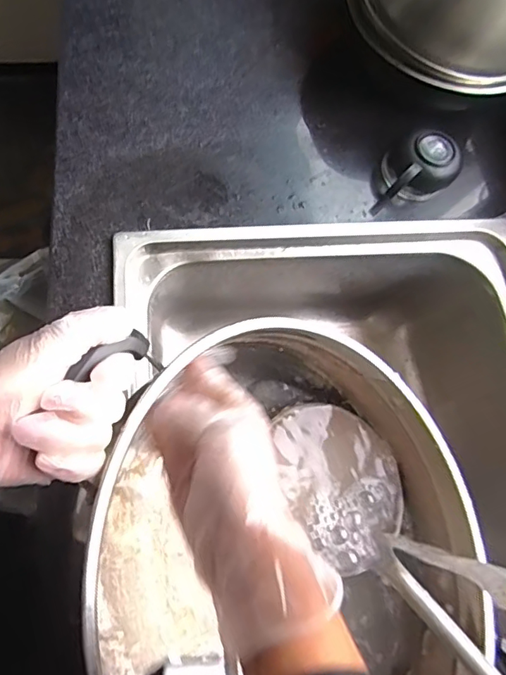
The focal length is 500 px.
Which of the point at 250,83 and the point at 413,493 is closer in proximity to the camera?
the point at 413,493

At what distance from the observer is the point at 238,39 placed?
1.969 ft

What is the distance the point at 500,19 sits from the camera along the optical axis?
1.651 ft

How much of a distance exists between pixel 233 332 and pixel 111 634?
0.698ft

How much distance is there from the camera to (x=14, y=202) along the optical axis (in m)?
1.281

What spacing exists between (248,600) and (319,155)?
1.563 feet

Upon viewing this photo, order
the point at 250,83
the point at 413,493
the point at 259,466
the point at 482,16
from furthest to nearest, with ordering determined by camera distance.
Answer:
the point at 250,83 → the point at 482,16 → the point at 413,493 → the point at 259,466

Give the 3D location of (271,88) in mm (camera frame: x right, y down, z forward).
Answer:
(23, -311, 585)

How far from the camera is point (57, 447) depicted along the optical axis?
25.4cm

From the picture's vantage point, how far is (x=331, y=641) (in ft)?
0.757

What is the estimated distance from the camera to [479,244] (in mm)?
587

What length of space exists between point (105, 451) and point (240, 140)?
1.374 feet

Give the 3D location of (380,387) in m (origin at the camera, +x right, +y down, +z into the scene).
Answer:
(0.092, 0.031, 0.427)

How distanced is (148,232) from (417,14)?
0.381 m

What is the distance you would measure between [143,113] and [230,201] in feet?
0.505

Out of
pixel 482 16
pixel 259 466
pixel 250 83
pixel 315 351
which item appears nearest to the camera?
pixel 259 466

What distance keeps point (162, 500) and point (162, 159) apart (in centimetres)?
35.4

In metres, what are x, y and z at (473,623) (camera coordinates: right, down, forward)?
(0.139, 0.181, 0.417)

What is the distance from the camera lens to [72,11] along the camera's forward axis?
1.855 ft

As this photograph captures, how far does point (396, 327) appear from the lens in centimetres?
74.7

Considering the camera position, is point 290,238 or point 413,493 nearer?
point 413,493

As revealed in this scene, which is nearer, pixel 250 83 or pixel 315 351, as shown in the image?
pixel 315 351

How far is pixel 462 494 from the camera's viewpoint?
1.391 feet
